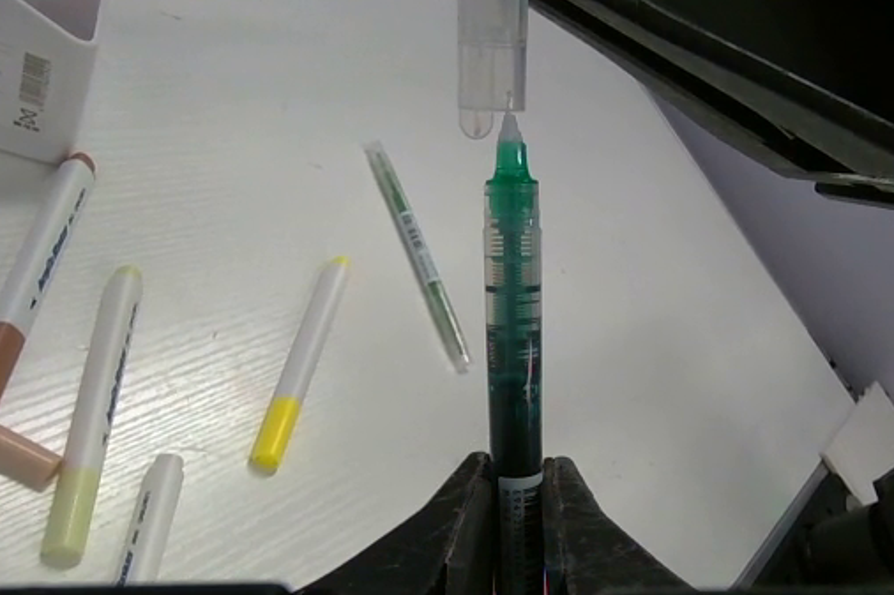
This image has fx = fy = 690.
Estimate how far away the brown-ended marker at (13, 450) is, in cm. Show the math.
Actual span ~ 1.4 cm
Edges: (2, 474), (21, 436)
Apparent span = sqrt((21 - 2)**2 + (474 - 436)**2) = 42 px
Distance = focal length * actual span / apparent span = 690 * 1.4 / 42 = 23.0 cm
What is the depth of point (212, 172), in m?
0.346
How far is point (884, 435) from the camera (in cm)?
68.4
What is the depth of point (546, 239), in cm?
49.3
